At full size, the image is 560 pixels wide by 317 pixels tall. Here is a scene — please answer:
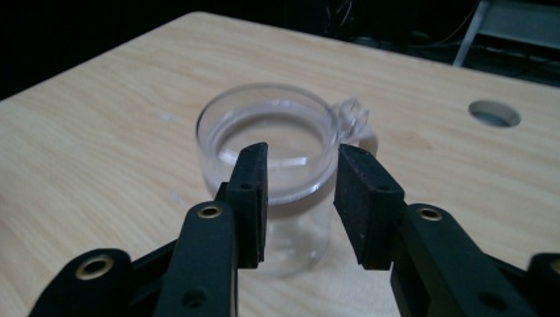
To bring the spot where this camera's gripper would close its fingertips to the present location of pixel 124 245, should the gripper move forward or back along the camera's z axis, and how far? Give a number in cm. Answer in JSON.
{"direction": "forward", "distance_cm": 11.3}

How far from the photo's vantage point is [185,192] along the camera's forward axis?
259 millimetres

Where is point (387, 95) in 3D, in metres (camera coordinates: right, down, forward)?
(0.129, -0.075, 0.343)

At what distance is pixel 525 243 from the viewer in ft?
0.681

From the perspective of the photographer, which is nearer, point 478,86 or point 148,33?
point 478,86

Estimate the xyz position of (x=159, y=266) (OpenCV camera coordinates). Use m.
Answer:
(-0.028, 0.025, 0.066)

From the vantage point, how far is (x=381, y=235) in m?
0.077

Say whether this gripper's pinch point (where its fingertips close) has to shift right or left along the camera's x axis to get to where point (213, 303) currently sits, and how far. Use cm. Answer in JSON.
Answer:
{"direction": "left", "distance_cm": 2.0}

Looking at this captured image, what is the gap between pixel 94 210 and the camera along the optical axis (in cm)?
25.1

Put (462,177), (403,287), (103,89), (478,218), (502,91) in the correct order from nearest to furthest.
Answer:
(403,287) < (478,218) < (462,177) < (502,91) < (103,89)

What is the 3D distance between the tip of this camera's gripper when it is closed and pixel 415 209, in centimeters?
4.8

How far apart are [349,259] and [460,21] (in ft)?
5.592

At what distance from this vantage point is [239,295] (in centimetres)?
19.4

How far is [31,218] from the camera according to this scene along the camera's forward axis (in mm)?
248

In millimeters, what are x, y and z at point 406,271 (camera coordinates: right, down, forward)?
(31, 28, 69)

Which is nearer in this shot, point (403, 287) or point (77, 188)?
point (403, 287)

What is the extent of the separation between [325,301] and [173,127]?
241 mm

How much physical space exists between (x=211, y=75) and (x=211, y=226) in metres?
0.368

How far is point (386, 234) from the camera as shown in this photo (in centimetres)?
7.7

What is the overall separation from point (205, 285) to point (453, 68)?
43.3 cm

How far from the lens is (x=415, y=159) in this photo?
0.888ft

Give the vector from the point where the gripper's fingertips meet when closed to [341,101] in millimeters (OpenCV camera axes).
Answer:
(65, -75, 229)

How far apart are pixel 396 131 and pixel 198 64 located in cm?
29.6

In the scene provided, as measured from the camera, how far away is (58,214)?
25.0cm

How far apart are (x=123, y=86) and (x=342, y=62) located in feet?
1.004

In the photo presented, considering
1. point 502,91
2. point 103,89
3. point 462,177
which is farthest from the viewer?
point 103,89
